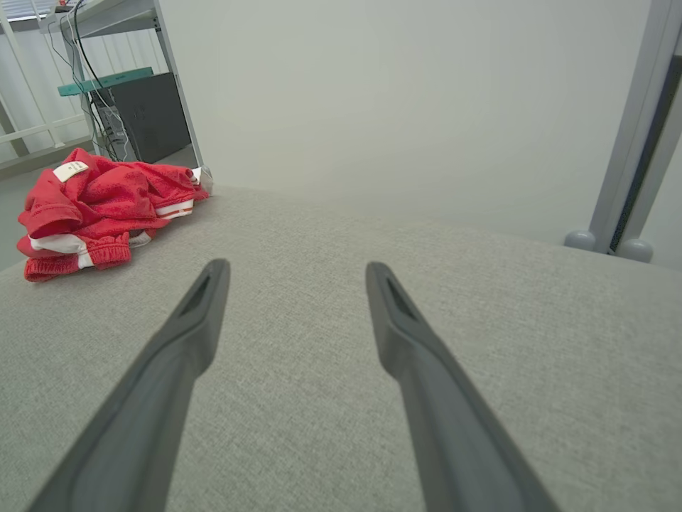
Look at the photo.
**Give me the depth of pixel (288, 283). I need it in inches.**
11.5 inches

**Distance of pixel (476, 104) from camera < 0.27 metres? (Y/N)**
N

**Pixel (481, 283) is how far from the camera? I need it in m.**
0.281 metres

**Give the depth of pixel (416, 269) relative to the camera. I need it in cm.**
30.2 centimetres

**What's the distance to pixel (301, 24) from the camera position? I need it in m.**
0.642 metres

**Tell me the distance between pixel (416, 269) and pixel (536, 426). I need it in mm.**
146 millimetres

